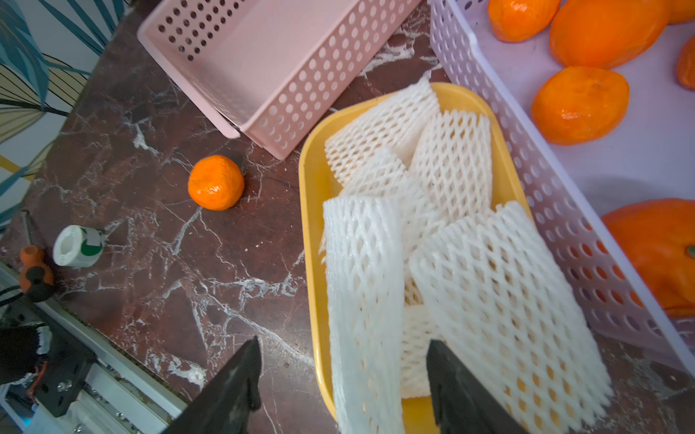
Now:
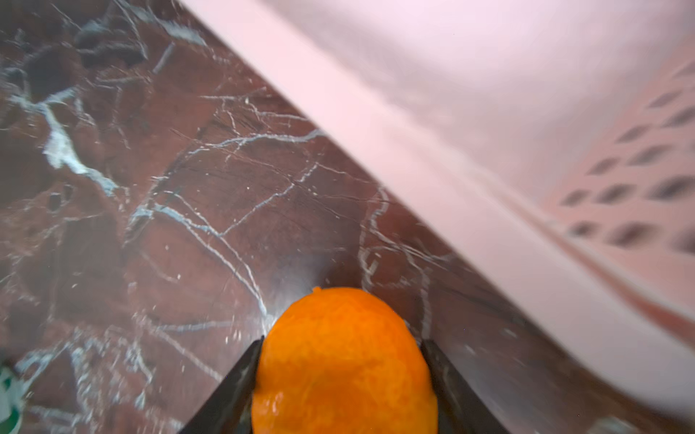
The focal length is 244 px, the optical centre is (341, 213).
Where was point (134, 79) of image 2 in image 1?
[172, 112]
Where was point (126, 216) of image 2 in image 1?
[160, 163]
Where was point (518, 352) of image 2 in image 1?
[288, 197]
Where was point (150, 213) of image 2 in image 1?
[169, 161]
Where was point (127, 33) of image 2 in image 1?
[173, 96]
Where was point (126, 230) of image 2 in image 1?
[159, 168]
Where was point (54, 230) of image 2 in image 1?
[131, 172]
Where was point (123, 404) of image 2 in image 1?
[145, 237]
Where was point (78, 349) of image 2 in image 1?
[131, 218]
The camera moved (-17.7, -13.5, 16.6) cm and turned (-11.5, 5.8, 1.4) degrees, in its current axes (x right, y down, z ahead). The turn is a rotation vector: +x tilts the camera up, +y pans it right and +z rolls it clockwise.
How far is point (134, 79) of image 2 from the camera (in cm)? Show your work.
In image 1: (172, 112)
Lens distortion: small, but non-square pixels can throw off triangulation
Depth by eye ≈ 15.9 cm
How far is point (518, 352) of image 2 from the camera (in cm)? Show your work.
In image 1: (288, 197)
Lens distortion: small, but non-square pixels can throw off triangulation
Depth by eye ≈ 11.3 cm
